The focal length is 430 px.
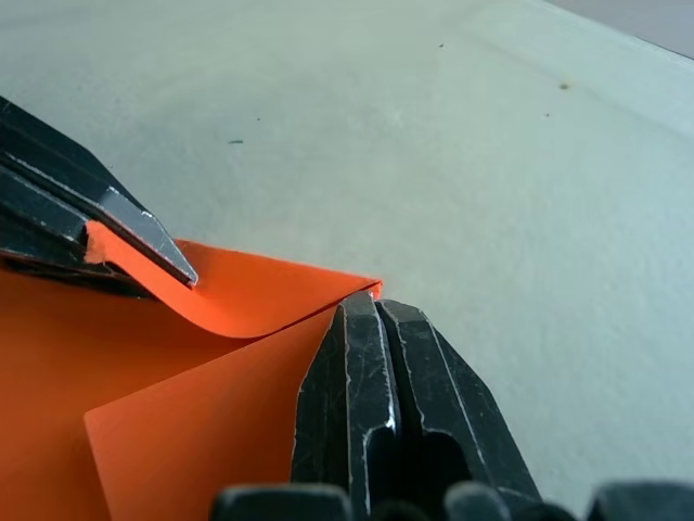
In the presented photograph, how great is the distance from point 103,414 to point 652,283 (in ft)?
0.458

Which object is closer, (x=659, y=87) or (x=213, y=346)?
(x=213, y=346)

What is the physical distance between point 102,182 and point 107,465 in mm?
60

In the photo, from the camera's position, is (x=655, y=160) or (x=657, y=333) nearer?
(x=657, y=333)

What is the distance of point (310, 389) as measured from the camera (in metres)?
0.069

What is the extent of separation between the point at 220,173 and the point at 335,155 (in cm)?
3.7

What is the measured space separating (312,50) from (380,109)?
0.153 ft

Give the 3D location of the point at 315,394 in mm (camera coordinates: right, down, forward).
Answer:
(-5, 22, 67)

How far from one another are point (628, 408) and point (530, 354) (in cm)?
2.3

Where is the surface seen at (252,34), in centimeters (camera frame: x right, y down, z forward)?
(-4.1, -9.5, 18.0)

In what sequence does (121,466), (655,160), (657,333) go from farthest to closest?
1. (655,160)
2. (657,333)
3. (121,466)

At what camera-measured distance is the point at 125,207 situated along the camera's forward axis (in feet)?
0.318

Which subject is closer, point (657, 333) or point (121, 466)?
point (121, 466)

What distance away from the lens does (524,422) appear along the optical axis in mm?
93

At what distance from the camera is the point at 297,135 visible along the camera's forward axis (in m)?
0.142

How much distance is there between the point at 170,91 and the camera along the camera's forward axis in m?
0.155

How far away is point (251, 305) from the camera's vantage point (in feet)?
0.354

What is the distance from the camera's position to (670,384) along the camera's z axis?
0.098 m

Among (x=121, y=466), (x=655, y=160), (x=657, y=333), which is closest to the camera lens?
(x=121, y=466)

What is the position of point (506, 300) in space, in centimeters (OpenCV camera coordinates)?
(4.1, 1.1, 11.0)

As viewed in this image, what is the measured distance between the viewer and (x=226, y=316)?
0.348 feet

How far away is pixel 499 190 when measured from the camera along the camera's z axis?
0.431ft

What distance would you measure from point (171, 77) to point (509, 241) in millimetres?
136
